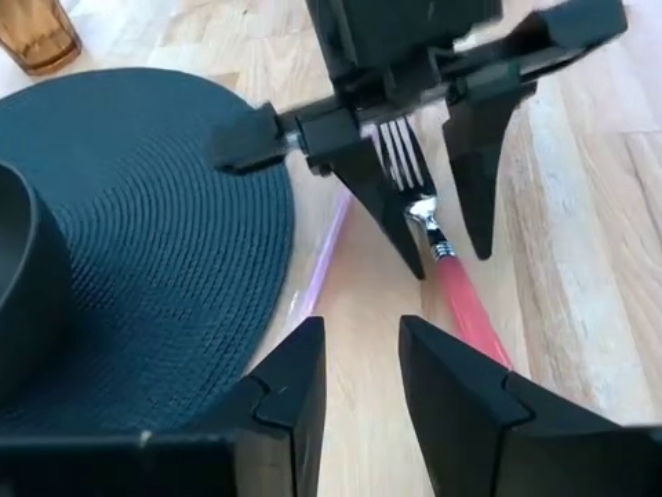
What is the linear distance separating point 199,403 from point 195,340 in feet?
0.113

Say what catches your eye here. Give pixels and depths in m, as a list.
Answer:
- fork (466, 307): 0.227 m
- pale pink stick (320, 262): 0.254 m

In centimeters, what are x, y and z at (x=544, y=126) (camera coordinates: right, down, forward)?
(13.4, -7.7, 28.6)

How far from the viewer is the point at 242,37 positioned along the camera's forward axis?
1.291 ft

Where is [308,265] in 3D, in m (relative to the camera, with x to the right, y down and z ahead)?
(-0.013, 0.010, 0.254)

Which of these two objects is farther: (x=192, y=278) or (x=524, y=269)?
(x=192, y=278)

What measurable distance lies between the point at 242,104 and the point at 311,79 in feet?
0.187

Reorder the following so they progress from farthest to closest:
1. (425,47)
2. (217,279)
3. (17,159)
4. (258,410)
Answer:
(17,159)
(217,279)
(425,47)
(258,410)

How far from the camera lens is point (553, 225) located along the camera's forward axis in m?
0.246

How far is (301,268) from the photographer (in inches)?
9.99

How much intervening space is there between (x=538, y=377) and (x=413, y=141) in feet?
0.525

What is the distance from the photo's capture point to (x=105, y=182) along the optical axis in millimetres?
313

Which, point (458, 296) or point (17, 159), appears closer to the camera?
point (458, 296)

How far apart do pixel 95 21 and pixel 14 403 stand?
0.397 metres

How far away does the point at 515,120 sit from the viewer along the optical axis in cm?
29.2

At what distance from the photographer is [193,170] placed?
306 millimetres

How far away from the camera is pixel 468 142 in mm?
204

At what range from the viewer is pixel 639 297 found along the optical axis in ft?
0.714
